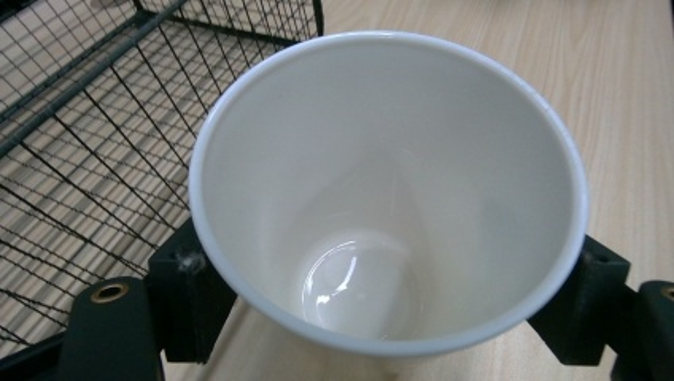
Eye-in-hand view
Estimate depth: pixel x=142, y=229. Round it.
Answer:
Approx. 20 cm
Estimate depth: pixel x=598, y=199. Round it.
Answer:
Approx. 19 cm
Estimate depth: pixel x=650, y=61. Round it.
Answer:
Approx. 25 cm
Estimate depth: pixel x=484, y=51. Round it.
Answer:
Approx. 27 cm
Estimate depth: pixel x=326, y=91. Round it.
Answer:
Approx. 8 cm
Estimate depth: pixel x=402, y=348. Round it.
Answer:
Approx. 4 cm
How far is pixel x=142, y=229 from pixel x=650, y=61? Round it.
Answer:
Approx. 36 cm
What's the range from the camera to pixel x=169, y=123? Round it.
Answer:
Approx. 25 cm
